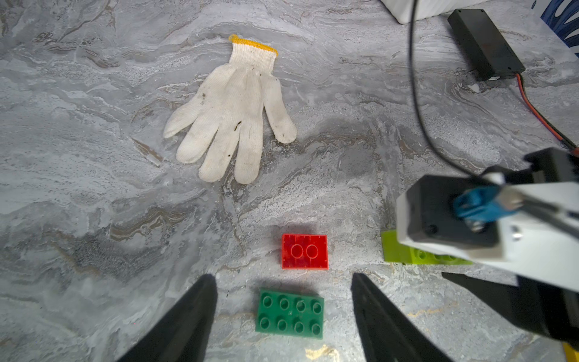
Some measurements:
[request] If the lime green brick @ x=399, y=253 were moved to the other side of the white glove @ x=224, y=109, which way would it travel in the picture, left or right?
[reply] left
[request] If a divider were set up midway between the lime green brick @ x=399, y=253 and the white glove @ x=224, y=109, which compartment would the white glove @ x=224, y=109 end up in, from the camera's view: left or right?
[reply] left
